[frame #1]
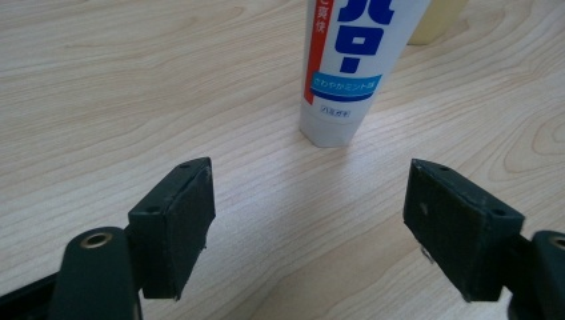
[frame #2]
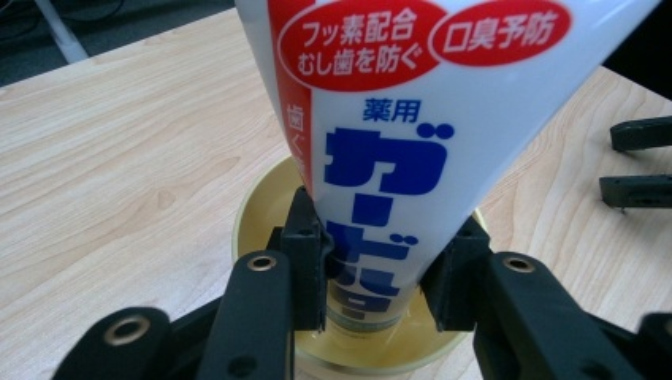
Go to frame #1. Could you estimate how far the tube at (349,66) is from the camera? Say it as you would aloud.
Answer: Five inches
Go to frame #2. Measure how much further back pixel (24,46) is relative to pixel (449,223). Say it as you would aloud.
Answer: Forty-six inches
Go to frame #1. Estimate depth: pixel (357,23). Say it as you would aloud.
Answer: Four inches
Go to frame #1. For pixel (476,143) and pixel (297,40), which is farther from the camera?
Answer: Pixel (297,40)
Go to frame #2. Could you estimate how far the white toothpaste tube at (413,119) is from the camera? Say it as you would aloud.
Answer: Two inches
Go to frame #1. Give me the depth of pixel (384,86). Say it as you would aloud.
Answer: Eight inches
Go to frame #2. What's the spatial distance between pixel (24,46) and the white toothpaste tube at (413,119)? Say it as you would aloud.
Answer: Sixty-seven inches
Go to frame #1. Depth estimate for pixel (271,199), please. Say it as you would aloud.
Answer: Six inches
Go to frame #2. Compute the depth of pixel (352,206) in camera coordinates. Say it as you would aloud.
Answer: Three inches
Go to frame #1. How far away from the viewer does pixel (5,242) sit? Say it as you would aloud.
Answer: Five inches
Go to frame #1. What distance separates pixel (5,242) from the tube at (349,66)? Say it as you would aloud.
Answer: Seven inches
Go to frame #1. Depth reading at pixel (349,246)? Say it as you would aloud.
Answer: Six inches
